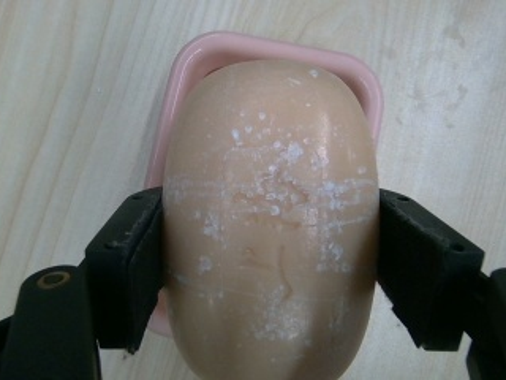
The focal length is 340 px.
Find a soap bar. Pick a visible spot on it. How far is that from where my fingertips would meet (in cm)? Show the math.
Where the fingertips would meet: pixel (265, 213), depth ≈ 11.4 cm
Soap bar: pixel (269, 214), depth ≈ 7.4 cm
Ahead = object depth − fingertip depth = 7.4 − 11.4 = -4.0 cm
Right of the fingertips ≈ -0.2 cm
Down from the fingertips ≈ -0.2 cm
Straight-line distance = √(ahead² + right² + down²) = √((-4.0)² + (-0.2)² + (-0.2)²) = 4.0 cm
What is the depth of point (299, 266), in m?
0.074
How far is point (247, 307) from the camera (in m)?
0.074
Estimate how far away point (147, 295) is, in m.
0.077
